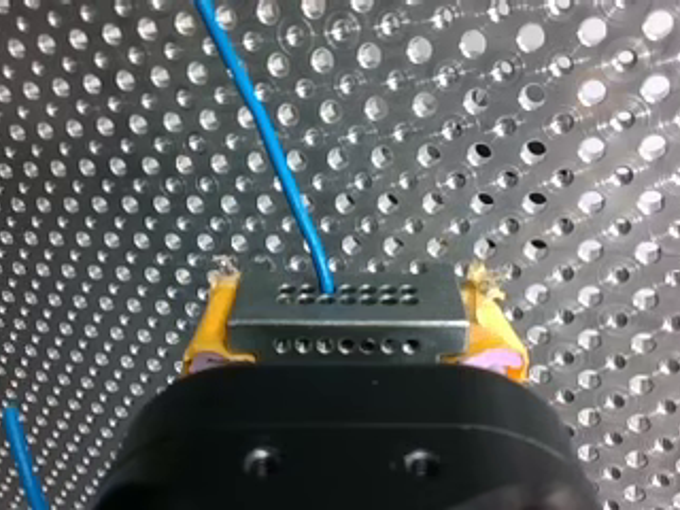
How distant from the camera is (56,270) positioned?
37.0cm

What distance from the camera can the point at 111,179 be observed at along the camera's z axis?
0.321 metres

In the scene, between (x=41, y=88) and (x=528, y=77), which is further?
(x=41, y=88)

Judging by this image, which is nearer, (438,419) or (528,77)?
(438,419)

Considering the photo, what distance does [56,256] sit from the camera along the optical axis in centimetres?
36.5

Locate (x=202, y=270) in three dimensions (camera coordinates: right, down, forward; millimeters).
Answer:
(-70, 8, 327)

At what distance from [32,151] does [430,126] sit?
214 millimetres

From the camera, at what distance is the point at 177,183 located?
0.310m

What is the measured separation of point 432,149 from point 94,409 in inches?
11.70

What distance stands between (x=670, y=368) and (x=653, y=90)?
112 mm

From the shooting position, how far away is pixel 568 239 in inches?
9.64

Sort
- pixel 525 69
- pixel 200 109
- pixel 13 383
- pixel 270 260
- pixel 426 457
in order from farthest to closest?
pixel 13 383
pixel 270 260
pixel 200 109
pixel 525 69
pixel 426 457

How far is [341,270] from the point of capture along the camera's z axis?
0.293 m

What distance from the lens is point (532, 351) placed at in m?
0.272

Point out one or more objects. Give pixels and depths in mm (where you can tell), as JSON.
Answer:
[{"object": "connector", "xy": [349, 304], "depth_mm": 122}, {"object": "blue cable", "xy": [262, 128]}, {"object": "table", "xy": [642, 160], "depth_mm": 222}]

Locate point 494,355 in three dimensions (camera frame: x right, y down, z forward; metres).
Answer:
(0.029, 0.019, 0.120)

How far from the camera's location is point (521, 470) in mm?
69

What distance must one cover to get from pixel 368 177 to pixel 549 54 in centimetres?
8.6
